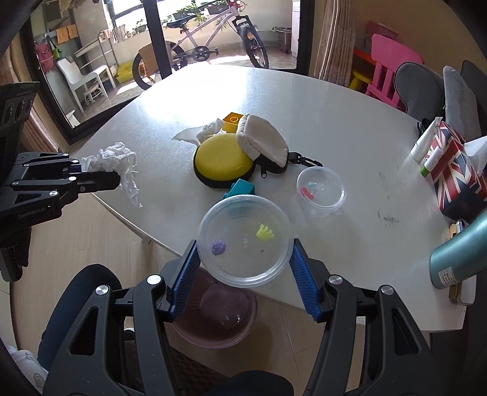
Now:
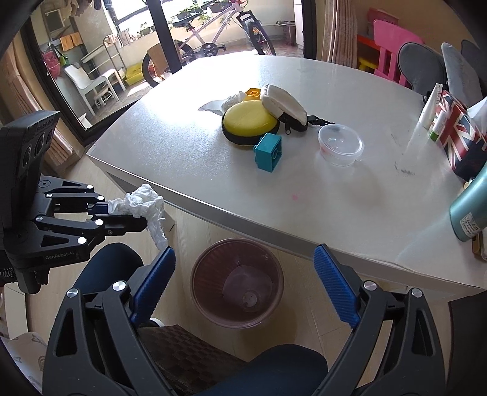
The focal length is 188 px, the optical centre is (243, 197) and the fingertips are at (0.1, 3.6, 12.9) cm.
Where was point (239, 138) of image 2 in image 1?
[210, 181]
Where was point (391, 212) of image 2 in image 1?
[366, 265]
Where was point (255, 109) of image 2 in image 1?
[229, 148]
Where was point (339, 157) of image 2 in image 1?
[316, 208]
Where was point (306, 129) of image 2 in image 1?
[285, 169]
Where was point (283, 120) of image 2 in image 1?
[259, 163]
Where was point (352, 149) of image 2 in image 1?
[332, 200]
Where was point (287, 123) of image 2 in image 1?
[263, 166]
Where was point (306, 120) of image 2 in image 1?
[287, 159]
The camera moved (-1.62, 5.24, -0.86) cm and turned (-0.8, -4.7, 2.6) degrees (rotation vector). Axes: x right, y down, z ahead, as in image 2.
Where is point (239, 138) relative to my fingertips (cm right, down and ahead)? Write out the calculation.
Same point in image 1: (210, 181)
Lens distortion: small
With the camera's turn undone = (210, 181) rotated by (0.8, 4.7, -2.6) degrees = (225, 180)
Disparity in y = 180 - 138 = 42 px
Pixels from centre = 180 - 197 = -17 px
Depth = (focal length * move down - pixels from centre * move ahead) / disparity = (188 * 5.24 - (-17) * (-0.86)) / 42 = (985.12 - 14.62) / 42 = 970.5 / 42 = 23.1 cm
Right of the camera: about -0.5 cm
Down from the camera: about -7.6 cm
From the fingertips = (right, down, depth) - fingertips = (-0.5, -7.6, 23.1) - (0.1, 3.6, 12.9) = (-0.6, -11.2, 10.2) cm
Would closing now pinch that exact spot? no
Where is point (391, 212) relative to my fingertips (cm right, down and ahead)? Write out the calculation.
Same point in image 1: (366, 265)
Lens distortion: too large to triangulate
Estimated depth: about 16.4 cm
Right of the camera: about 16.9 cm
Down from the camera: about 1.7 cm
From the fingertips = (right, down, depth) - fingertips = (16.9, 1.7, 16.4) - (0.1, 3.6, 12.9) = (16.8, -1.9, 3.5) cm
Would closing now pinch that exact spot? no
